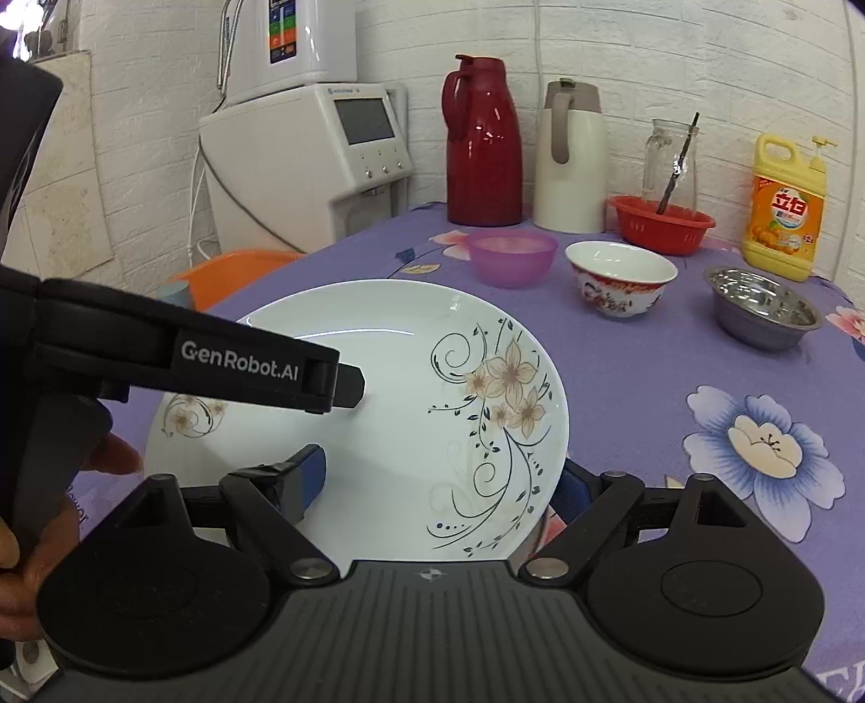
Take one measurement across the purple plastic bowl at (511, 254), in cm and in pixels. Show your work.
Real size ≈ 8.9 cm
Edge pixels: (471, 263), (554, 256)
Size in pixels = √((554 − 471)² + (263 − 256)²) = 83 px
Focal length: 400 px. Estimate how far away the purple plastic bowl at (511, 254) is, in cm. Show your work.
Depth = focal length × real size / size in pixels = 400 × 8.9 / 83 = 42.9 cm
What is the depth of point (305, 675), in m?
0.034
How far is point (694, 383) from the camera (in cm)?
27.0
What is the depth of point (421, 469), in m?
0.155
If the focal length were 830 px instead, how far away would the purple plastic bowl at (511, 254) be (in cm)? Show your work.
Depth = focal length × real size / size in pixels = 830 × 8.9 / 83 = 89.0 cm
